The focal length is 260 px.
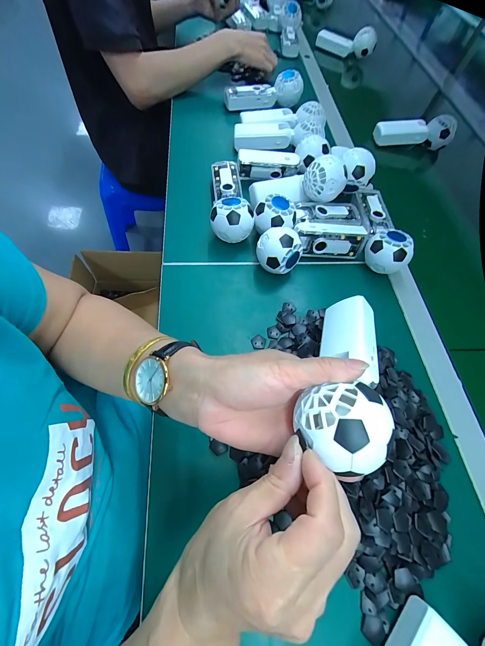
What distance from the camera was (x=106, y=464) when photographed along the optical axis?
26.5 cm

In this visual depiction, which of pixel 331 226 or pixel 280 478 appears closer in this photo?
pixel 280 478

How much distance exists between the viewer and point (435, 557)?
24.7 centimetres

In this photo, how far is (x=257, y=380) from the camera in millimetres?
168

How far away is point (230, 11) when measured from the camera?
0.705 meters

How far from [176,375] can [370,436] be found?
129mm

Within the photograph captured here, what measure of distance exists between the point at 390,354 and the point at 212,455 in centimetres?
25.3

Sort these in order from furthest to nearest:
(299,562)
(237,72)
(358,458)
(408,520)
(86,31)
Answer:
(237,72), (86,31), (408,520), (358,458), (299,562)

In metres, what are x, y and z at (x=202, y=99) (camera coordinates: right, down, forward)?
(-0.091, -0.509, 0.608)

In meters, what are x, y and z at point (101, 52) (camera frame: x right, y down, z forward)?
(-0.275, -0.526, 0.520)

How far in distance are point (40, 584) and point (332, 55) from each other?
1280mm

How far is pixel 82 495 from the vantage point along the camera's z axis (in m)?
0.206

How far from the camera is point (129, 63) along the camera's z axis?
1.668 feet

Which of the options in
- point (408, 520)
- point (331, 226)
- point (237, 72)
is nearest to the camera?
point (408, 520)

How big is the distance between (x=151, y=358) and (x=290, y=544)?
0.456 feet

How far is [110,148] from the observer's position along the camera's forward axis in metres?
0.775

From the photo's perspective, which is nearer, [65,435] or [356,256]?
[65,435]

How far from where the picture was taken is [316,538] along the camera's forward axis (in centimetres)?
12.0

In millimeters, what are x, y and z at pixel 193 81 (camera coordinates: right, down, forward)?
(-110, -542, 598)

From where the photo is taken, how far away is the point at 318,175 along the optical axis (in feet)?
1.276

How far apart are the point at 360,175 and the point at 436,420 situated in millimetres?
366

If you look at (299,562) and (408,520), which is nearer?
(299,562)

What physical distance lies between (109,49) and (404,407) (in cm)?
79.0
